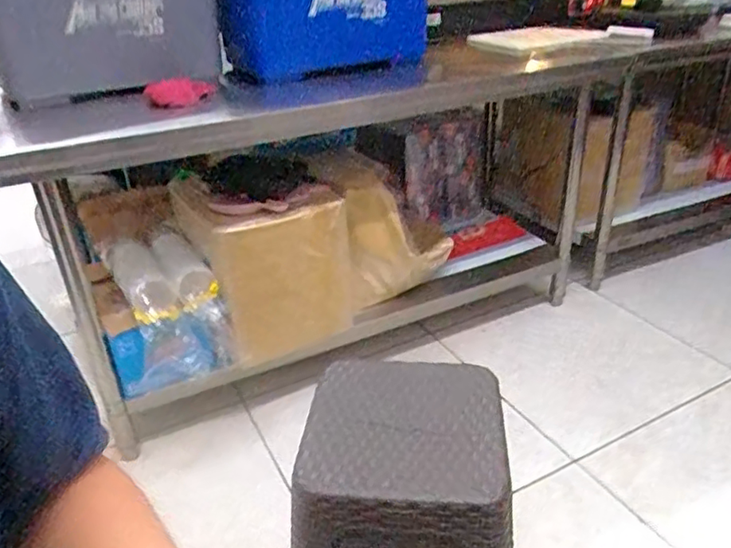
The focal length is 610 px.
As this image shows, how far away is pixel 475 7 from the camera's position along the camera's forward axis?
1841mm

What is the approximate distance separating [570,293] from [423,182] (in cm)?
66.7

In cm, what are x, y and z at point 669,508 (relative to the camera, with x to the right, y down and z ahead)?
(63.7, 49.2, 126.9)

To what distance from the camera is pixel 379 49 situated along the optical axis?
1.57 meters

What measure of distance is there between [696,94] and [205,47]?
4.688 ft

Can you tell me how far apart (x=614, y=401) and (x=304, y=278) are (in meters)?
0.84

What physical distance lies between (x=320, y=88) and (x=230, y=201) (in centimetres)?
40.4

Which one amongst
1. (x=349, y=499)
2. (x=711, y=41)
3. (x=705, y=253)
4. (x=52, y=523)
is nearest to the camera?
(x=52, y=523)

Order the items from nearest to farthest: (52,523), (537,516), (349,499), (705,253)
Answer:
(52,523) < (349,499) < (537,516) < (705,253)

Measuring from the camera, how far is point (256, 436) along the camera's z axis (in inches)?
58.32

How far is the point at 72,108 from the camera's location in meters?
1.31

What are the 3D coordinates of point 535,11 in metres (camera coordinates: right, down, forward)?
(0.544, -0.839, 1.936)

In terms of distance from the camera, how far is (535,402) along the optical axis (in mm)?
1542

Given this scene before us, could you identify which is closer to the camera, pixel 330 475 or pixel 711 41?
pixel 330 475

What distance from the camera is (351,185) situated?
1.47m

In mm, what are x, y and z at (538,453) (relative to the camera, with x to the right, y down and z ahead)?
(404, 418, 1410)

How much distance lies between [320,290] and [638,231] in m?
1.30

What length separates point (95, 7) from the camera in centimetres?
124.9

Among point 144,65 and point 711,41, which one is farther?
point 711,41

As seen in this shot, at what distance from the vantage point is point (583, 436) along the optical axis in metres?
1.44

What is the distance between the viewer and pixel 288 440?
1.61 meters

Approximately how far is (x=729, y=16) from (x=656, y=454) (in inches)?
43.51

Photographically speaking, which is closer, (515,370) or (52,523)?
(52,523)
